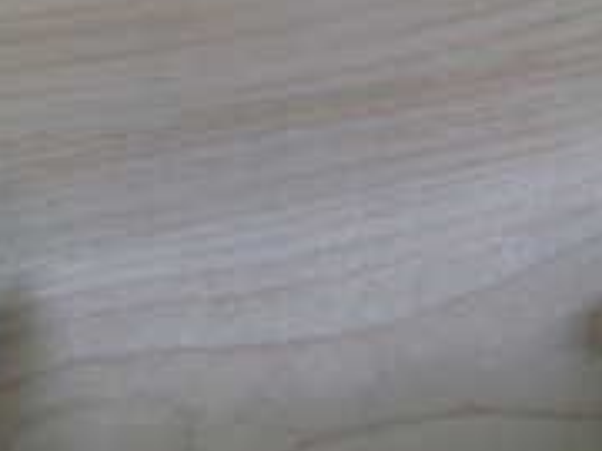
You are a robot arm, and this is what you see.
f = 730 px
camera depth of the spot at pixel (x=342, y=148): 112 mm
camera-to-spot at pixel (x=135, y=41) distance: 118 mm
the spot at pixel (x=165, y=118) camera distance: 113 mm
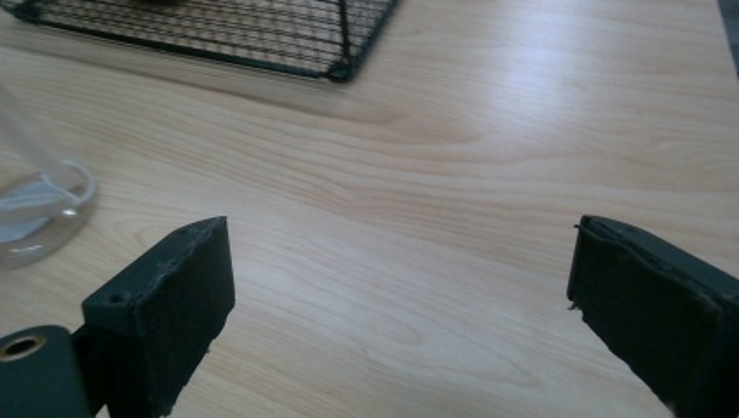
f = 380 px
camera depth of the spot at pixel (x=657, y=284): 64 mm
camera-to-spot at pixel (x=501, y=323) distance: 167 mm
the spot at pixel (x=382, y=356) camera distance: 161 mm
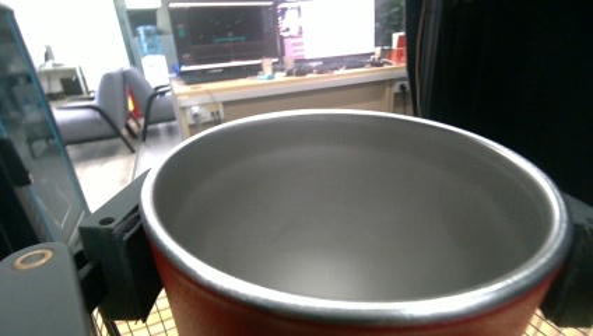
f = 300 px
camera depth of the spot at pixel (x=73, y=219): 1513 mm
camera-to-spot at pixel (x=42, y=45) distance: 3313 mm
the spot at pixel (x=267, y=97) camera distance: 1538 mm
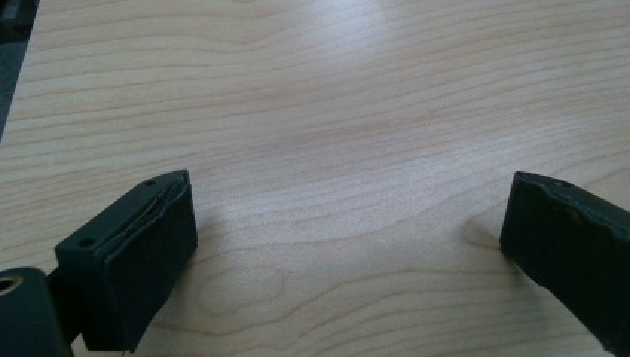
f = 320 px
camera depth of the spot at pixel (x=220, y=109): 119 mm
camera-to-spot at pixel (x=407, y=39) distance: 133 mm
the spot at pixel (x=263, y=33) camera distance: 135 mm
